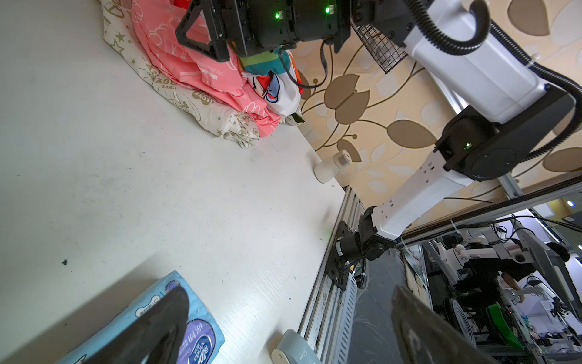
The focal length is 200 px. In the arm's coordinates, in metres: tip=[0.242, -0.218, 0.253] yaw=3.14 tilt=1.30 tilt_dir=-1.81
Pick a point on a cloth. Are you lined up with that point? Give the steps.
Cloth: pixel (231, 124)
Going straight down, the gripper lands at: (150, 348)
Gap right in the image ≈ -0.008 m, after correcting for the viewing angle (in raw pixels, the point is right of the landing spot)
Gap up in the image ≈ 0.326 m
Image right, in the arm's axes = (cos(yaw), sin(yaw)) = (cos(3.14), sin(3.14)) = (-1.000, 0.002)
Image up, in the arm's axes = (-sin(yaw), cos(yaw)) = (-0.002, -1.000)
Move = gap right · image right + gap up · image up = -0.008 · (-1.000, 0.002) + 0.326 · (-0.002, -1.000) = (0.007, -0.326) m
New position = tip + move = (0.242, -0.218) + (0.007, -0.326) = (0.249, -0.544) m
Distance to move = √(0.007² + (-0.326)²) = 0.326 m
Lined up (within 0.02 m)? 0.326 ≥ 0.02, so no
